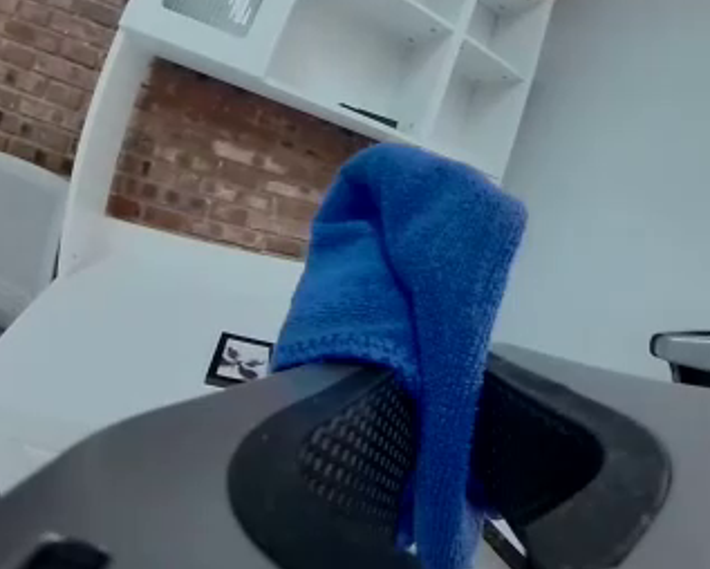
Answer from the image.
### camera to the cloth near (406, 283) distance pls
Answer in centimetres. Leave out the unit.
10.1

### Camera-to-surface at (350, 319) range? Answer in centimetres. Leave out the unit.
10.3

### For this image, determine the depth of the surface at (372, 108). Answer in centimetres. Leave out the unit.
90.9

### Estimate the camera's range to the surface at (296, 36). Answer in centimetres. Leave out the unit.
75.4

